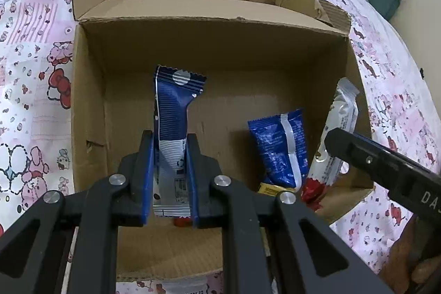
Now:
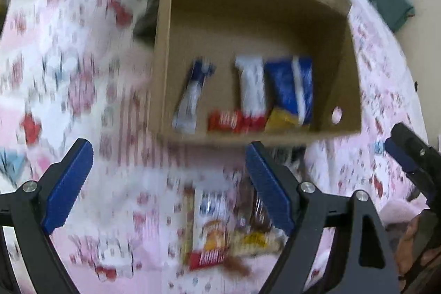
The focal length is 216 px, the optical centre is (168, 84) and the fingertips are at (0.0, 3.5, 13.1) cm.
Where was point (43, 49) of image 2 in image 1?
out of view
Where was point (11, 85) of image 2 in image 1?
out of view
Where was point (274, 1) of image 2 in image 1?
[245, 44]
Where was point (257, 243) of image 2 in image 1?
out of view
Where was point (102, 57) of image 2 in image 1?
[49, 146]
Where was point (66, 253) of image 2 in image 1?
out of view
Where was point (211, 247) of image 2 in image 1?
out of view
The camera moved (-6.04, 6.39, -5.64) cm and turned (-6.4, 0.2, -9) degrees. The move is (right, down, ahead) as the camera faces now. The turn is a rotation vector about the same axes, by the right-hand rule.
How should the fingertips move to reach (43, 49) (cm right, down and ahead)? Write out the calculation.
Match in image 1: out of view, so can't triangulate
Depth by eye ≈ 26.7 cm
Right of the camera ≈ -17.7 cm
Down from the camera ≈ -4.9 cm
From the fingertips = (right, down, depth) - fingertips = (-17.7, -4.9, 26.7) - (0.0, 3.5, 13.1) = (-17.7, -8.4, 13.6) cm
Between the fingers? no
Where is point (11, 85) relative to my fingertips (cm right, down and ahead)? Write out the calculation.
Match in image 1: out of view, so can't triangulate
Depth by eye ≈ 24.2 cm
Right of the camera ≈ -21.8 cm
Down from the camera ≈ 0.1 cm
From the fingertips = (right, down, depth) - fingertips = (-21.8, 0.1, 24.2) - (0.0, 3.5, 13.1) = (-21.8, -3.4, 11.1) cm
Between the fingers? no
